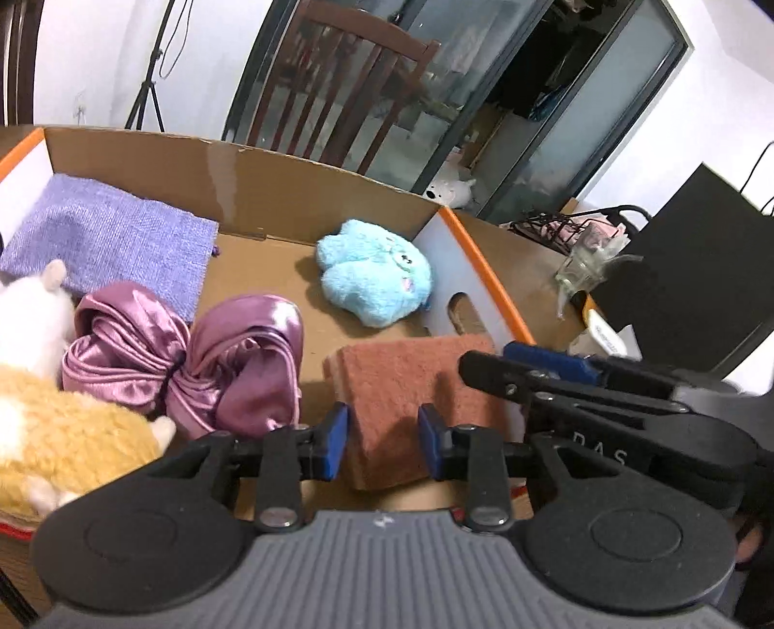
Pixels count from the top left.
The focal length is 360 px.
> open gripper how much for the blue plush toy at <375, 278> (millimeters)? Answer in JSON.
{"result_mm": 88}
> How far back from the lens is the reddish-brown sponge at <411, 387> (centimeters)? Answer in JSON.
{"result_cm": 16.2}
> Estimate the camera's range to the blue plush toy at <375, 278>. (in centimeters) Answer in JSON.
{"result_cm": 24.3}
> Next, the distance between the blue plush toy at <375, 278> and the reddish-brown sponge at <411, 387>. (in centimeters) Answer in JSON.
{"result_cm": 10.2}
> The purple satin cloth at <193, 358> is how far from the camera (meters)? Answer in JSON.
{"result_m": 0.130}
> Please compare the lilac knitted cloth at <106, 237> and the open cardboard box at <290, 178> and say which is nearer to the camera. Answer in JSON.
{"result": "lilac knitted cloth"}
